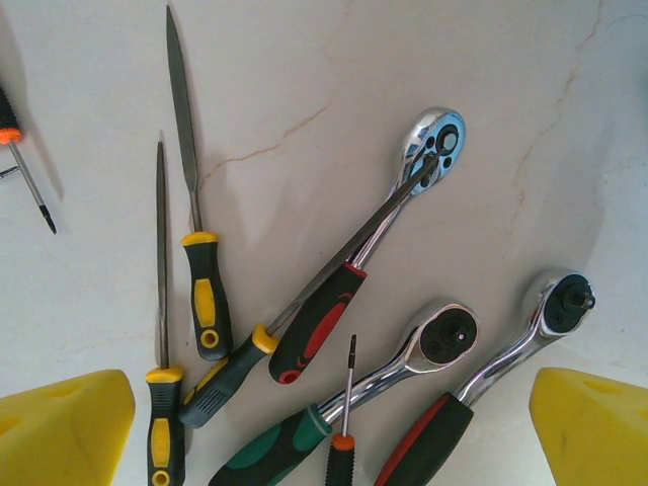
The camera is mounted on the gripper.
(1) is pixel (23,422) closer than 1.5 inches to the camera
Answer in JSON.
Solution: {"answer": false}
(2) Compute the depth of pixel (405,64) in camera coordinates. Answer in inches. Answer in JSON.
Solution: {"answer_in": 7.8}
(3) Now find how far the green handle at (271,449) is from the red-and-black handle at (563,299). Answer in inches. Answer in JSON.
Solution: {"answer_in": 6.0}
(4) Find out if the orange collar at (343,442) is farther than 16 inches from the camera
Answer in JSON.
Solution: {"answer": false}
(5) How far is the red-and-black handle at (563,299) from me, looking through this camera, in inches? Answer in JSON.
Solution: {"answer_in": 7.2}
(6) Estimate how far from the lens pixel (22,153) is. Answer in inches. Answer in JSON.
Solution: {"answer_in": 7.8}
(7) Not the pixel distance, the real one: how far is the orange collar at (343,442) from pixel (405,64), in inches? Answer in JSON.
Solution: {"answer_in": 7.3}
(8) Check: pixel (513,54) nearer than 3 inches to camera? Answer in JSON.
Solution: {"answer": false}
